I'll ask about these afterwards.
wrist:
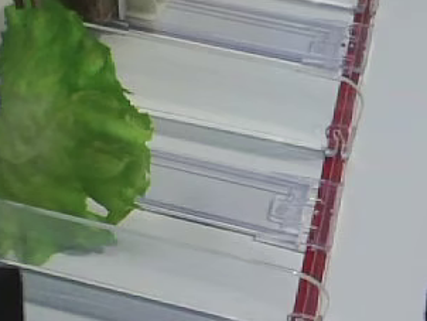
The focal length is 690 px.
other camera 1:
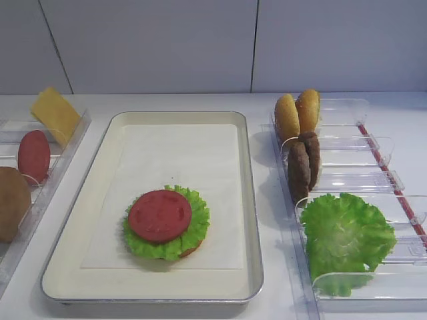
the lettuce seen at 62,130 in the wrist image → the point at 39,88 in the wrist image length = 0.8 in.
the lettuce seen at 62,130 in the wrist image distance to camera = 11.4 in.
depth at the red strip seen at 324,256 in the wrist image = 12.8 in.
